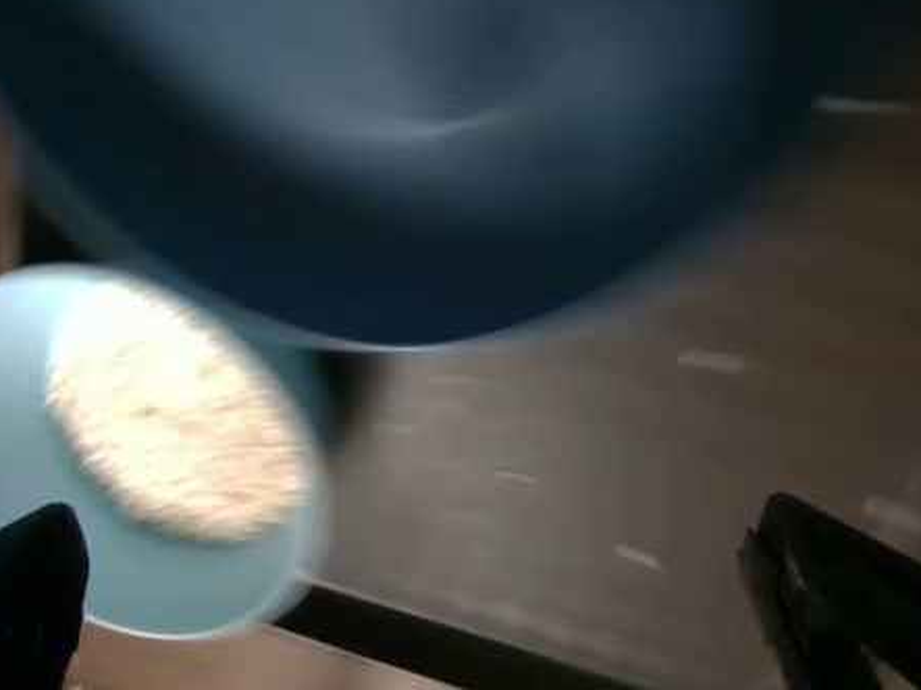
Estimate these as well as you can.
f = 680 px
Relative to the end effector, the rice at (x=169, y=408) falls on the left.
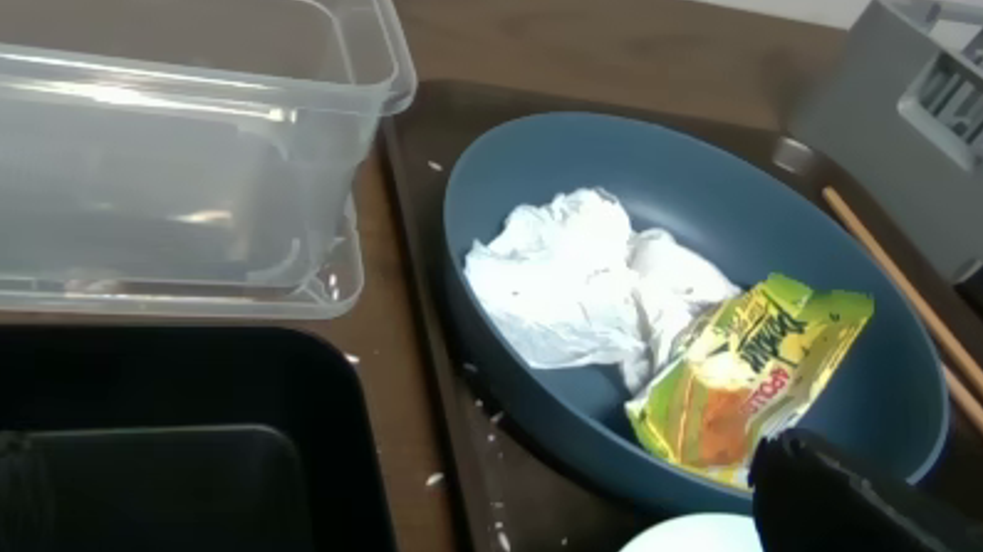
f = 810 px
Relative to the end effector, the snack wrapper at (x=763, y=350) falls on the right.
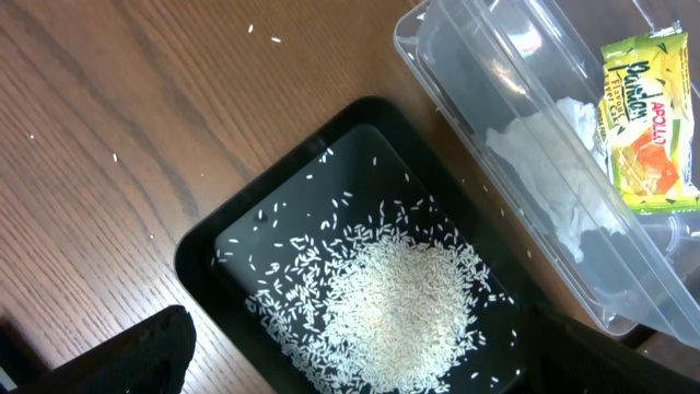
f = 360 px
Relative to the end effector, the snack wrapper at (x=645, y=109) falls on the right.
